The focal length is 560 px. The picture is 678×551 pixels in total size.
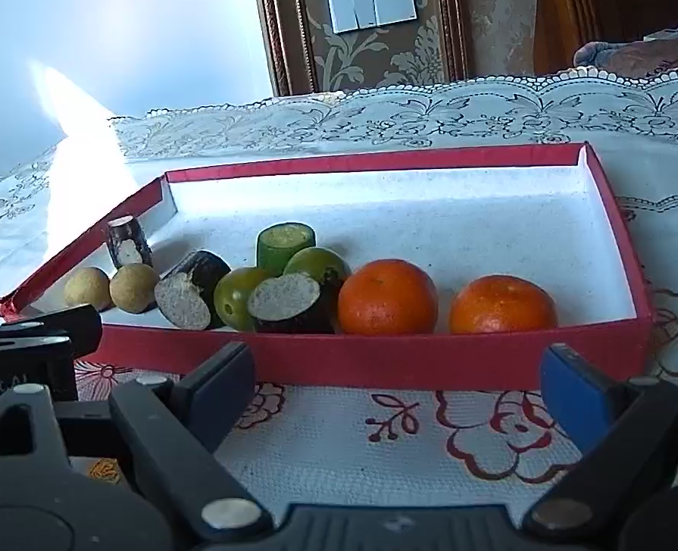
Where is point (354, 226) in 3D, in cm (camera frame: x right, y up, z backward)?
(1.0, 3.1, -35.7)

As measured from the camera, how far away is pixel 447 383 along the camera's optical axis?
0.219 m

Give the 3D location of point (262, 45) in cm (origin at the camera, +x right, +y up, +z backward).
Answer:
(-14.3, 40.3, -94.0)

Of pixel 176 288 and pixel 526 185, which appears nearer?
pixel 176 288

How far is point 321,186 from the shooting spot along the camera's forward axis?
1.276 ft

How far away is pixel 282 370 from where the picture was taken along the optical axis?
23.3 cm

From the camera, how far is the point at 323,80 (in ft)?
3.226

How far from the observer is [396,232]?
1.119ft

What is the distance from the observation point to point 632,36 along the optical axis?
113.7cm

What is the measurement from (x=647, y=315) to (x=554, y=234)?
12.7 centimetres

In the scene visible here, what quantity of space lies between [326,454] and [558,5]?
118.8 centimetres

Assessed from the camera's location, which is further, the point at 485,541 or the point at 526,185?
the point at 526,185

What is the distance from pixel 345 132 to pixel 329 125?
1.64 inches

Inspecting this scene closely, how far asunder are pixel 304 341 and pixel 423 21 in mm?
965

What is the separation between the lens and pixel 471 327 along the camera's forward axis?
0.213m

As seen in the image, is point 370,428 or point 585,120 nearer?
point 370,428

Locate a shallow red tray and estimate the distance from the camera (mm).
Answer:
(413, 363), 215 mm

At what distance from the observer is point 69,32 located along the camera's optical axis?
0.833 meters
